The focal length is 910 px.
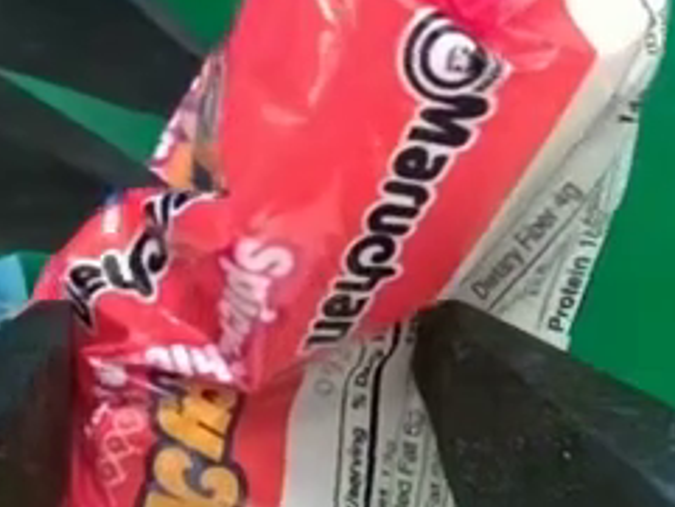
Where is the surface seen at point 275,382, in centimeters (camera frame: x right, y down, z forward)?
(-0.7, 1.3, 9.8)

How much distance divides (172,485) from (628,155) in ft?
0.204

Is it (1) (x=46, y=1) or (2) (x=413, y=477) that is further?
(1) (x=46, y=1)

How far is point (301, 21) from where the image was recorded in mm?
89

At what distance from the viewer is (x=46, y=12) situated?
17.9cm

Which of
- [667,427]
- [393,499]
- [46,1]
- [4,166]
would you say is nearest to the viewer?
[667,427]

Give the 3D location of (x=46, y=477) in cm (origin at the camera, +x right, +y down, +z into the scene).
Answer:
(-2.8, 2.1, 8.5)

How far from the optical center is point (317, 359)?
0.328 feet

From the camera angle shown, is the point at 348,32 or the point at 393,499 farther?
the point at 393,499

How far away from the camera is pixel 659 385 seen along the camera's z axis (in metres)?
0.158

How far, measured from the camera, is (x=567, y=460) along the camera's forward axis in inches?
3.25

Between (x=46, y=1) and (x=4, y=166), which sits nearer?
(x=4, y=166)

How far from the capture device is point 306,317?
0.306ft

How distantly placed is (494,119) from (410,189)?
0.034ft

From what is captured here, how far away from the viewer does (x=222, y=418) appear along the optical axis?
98mm

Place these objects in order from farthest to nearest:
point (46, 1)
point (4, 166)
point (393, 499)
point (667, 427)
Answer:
point (46, 1), point (4, 166), point (393, 499), point (667, 427)

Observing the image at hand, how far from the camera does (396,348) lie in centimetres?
10.9

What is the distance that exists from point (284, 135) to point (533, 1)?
0.026 m

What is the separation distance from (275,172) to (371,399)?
0.031 meters

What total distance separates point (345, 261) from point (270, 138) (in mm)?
14

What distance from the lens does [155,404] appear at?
3.83 inches

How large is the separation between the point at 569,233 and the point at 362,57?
37 mm

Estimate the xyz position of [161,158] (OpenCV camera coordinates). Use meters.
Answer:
(-0.021, -0.011, 0.108)
